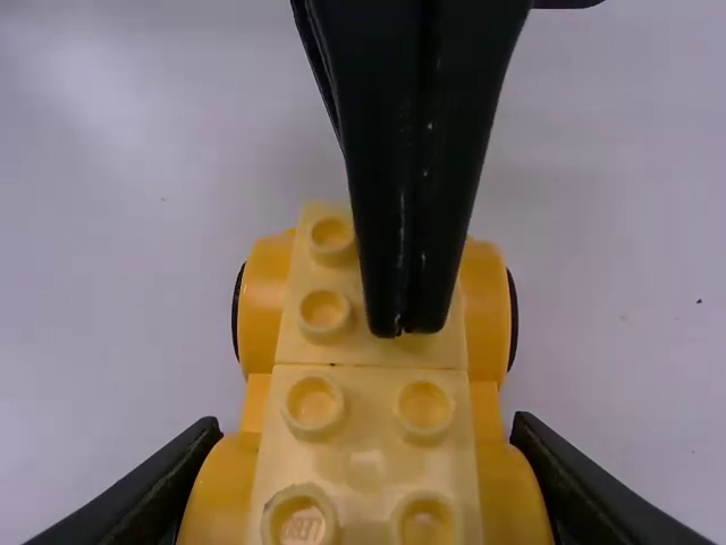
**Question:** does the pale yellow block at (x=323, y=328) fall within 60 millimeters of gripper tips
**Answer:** Yes

